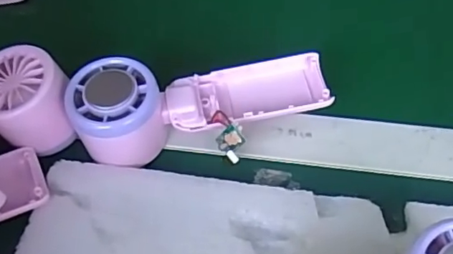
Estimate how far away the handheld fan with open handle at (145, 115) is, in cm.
34.8
